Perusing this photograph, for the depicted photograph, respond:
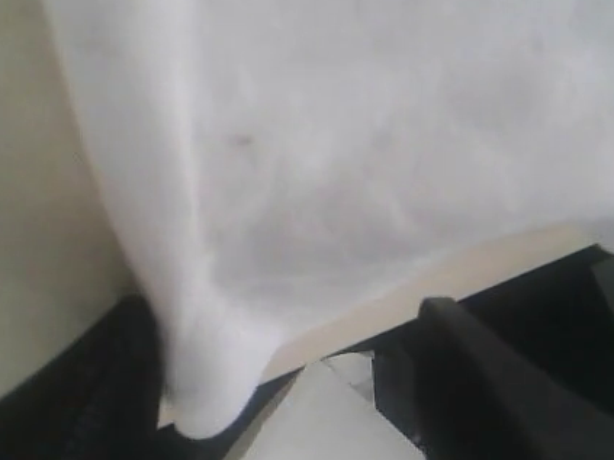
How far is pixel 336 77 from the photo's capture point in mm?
100

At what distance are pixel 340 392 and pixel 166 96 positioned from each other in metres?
0.215

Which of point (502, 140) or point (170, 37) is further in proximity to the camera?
point (502, 140)

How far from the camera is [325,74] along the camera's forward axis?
9.9cm

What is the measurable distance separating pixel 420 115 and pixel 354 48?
0.79 inches

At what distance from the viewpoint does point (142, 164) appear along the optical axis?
0.311 ft

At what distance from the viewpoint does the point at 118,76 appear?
8.4 centimetres

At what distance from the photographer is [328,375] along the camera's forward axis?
27.4cm

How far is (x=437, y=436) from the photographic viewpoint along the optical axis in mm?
105

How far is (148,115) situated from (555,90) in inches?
2.77

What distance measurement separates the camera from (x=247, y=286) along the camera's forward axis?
120 mm

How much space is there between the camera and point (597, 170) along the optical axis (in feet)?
0.429

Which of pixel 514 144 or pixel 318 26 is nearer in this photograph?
pixel 318 26

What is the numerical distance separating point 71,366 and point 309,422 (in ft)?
0.687

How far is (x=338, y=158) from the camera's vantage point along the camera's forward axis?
0.362 feet

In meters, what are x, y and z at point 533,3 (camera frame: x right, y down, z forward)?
(0.034, -0.034, 0.107)

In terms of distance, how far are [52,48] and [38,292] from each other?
1.58 inches

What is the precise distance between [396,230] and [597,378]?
0.151 meters

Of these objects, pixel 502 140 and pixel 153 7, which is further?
pixel 502 140

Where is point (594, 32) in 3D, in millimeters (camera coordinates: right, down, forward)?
(47, -32, 117)

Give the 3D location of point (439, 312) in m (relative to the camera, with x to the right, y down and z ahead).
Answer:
(0.023, 0.015, 0.128)
